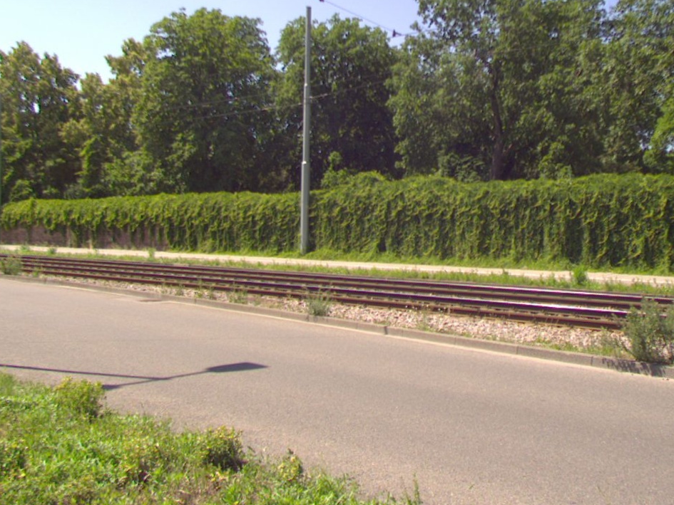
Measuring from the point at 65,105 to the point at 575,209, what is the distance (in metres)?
49.1

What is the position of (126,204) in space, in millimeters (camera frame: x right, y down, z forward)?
(-11806, -2679, 41101)

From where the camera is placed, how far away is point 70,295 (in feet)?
55.4

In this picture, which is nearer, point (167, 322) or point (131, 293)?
point (167, 322)

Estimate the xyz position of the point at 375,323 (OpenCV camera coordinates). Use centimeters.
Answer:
(60, 106, 1101)

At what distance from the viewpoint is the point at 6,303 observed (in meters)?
15.1

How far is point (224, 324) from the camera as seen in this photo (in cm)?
1165

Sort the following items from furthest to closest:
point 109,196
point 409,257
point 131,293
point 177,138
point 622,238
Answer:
point 109,196, point 177,138, point 409,257, point 622,238, point 131,293

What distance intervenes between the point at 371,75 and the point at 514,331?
32.4 metres

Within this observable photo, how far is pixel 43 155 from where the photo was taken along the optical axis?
5548 centimetres

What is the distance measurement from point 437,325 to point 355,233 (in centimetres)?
1779

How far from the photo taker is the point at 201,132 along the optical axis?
41.4m

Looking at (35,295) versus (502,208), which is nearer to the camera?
(35,295)

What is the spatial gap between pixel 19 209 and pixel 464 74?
33898 mm

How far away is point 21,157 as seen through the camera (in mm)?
54356

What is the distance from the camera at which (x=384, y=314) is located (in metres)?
12.6

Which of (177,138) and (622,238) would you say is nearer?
(622,238)

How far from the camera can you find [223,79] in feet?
136

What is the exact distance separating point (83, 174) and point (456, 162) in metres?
24.9

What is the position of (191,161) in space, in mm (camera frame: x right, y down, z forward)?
(-8398, -5171, 41910)

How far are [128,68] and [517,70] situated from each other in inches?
1366

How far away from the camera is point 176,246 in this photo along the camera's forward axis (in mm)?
37504

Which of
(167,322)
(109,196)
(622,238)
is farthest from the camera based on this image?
(109,196)
